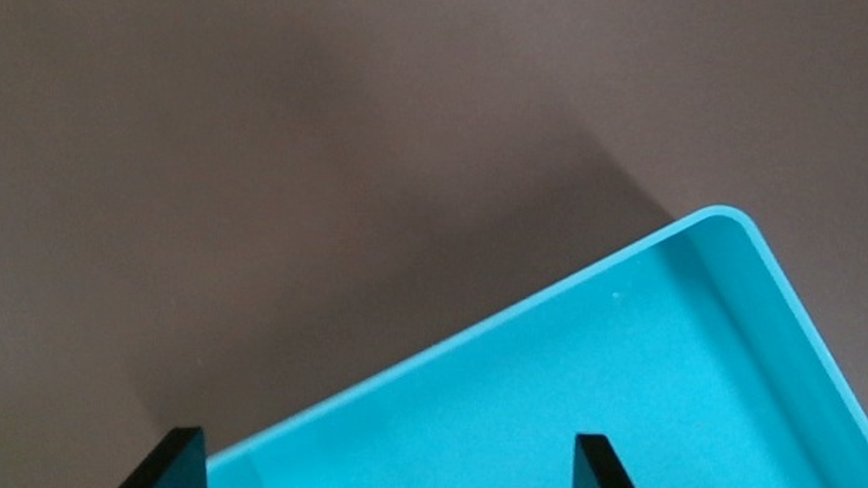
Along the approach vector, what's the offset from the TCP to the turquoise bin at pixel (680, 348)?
Along the gripper's pointing direction, the turquoise bin at pixel (680, 348) lies ahead of the fingertips by 16.9 centimetres.

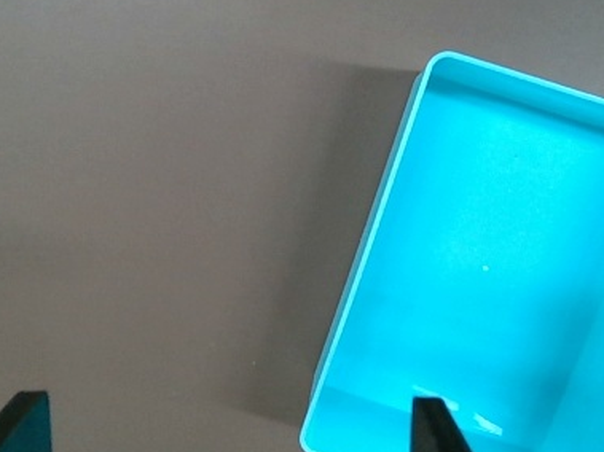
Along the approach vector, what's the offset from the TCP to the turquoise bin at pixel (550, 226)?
Along the gripper's pointing direction, the turquoise bin at pixel (550, 226) lies ahead of the fingertips by 36.7 centimetres.

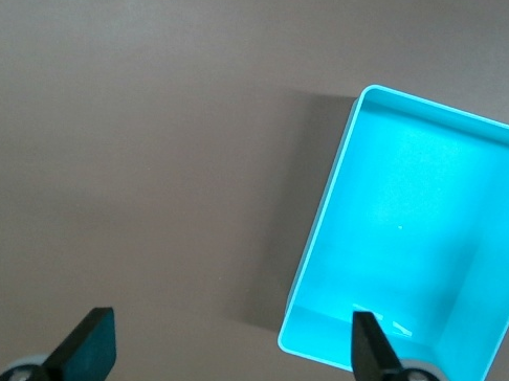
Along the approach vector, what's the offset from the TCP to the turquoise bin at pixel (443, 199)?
Along the gripper's pointing direction, the turquoise bin at pixel (443, 199) lies ahead of the fingertips by 36.3 centimetres.

